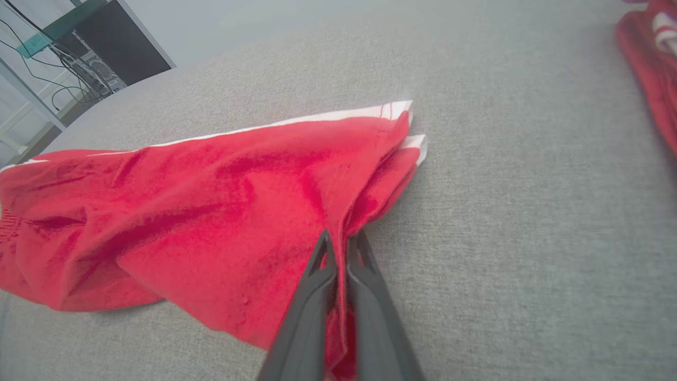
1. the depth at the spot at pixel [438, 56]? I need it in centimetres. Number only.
18.9
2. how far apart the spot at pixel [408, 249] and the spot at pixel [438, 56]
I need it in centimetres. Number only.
15.3
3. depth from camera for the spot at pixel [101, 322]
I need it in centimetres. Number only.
18.0
